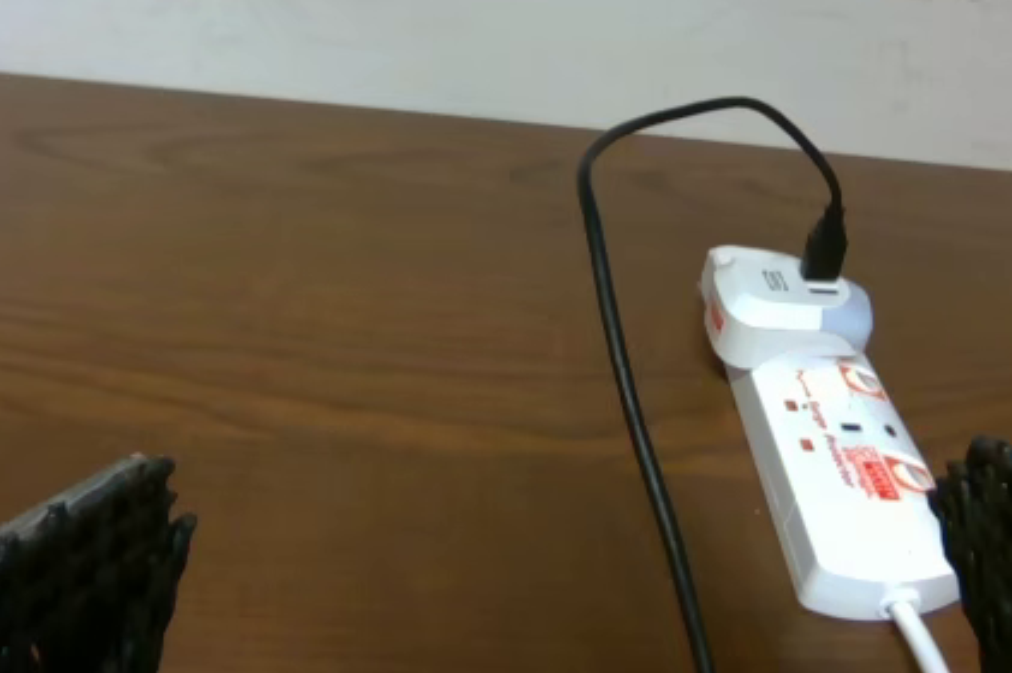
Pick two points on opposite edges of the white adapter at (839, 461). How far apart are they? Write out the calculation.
True size ≈ 15.8 cm
Endpoints: (768, 254), (892, 615)
Size in the image = √((892 − 768)² + (615 − 254)²) = 382 px
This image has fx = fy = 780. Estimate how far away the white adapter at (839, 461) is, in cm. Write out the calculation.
Depth = focal length × true size / size in the image = 780 × 15.8 / 382 = 32.3 cm
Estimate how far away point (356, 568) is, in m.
0.270
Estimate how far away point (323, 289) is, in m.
0.406
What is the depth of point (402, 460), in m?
0.313
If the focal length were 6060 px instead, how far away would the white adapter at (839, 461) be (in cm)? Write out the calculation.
Depth = focal length × true size / size in the image = 6060 × 15.8 / 382 = 250.6 cm
